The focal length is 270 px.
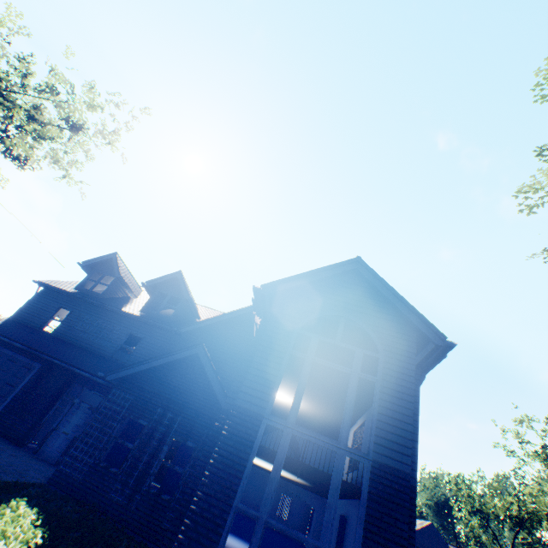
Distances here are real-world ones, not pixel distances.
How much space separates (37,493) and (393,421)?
948 cm

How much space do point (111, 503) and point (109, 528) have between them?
96 cm

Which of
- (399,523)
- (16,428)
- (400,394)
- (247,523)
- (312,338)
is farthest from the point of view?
(247,523)

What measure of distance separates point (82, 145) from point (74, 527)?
25.8 m

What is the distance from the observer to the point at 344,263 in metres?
8.80

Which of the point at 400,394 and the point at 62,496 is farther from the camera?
the point at 62,496

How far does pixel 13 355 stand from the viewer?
14.3 m

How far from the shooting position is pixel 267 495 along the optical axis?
5637 millimetres

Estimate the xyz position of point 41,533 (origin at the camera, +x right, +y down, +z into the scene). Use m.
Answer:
(-4.97, 5.54, 5.86)

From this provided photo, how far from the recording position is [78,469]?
9016 mm

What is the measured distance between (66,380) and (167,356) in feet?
22.1

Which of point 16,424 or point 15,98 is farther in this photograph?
point 15,98

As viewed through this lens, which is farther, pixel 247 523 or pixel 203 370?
pixel 247 523

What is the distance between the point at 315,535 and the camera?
16938 mm

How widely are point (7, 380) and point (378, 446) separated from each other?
17.2 m

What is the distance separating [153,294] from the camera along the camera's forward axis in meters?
16.8

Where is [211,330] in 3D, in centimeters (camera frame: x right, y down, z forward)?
(-342, 310, 1490)

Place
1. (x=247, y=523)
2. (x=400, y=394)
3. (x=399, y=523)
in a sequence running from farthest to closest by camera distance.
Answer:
(x=247, y=523) → (x=400, y=394) → (x=399, y=523)

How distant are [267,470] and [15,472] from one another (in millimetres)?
13334

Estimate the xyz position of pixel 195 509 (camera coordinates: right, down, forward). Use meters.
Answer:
(-1.58, 4.76, 5.53)

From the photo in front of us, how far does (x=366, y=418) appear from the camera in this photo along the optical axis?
12.8 m

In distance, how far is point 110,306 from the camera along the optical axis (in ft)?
51.8

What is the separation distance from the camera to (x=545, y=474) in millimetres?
75688
